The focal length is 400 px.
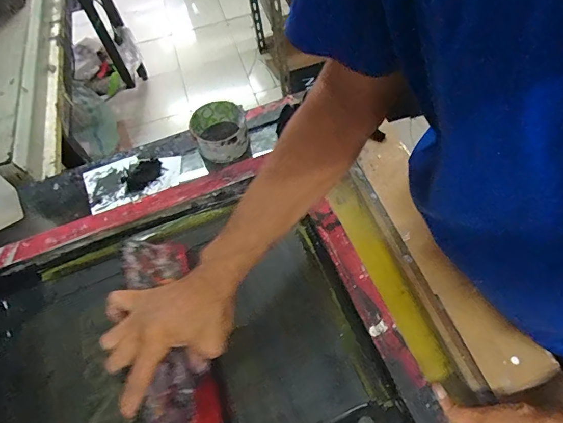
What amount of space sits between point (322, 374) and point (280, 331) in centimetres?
6.5

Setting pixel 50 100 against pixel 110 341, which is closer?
pixel 110 341

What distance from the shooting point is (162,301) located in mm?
385

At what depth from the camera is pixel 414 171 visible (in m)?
0.441

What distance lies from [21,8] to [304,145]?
2.607ft

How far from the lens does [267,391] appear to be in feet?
1.410

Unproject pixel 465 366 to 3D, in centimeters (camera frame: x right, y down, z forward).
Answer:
(19.8, 16.6, 43.1)

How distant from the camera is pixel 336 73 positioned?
0.385m

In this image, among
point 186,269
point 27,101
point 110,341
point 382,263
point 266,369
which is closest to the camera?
point 110,341

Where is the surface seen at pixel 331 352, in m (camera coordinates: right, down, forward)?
(0.055, 0.154, 0.440)

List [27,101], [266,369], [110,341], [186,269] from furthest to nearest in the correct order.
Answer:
[27,101], [186,269], [266,369], [110,341]

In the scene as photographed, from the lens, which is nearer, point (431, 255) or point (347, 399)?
point (347, 399)

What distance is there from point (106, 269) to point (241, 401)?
0.772ft

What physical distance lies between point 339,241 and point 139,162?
328 millimetres

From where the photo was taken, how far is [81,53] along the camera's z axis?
57.97 inches

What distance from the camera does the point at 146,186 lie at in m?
0.572

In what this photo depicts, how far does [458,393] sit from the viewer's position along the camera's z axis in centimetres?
45.6

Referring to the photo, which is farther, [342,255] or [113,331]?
[342,255]

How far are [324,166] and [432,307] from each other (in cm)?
21.7

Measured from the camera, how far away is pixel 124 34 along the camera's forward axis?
1.506m

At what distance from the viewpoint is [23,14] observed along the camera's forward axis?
816 mm

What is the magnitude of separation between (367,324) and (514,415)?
0.148m

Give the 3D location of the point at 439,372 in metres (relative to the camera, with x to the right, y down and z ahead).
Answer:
(0.188, 0.191, 0.477)
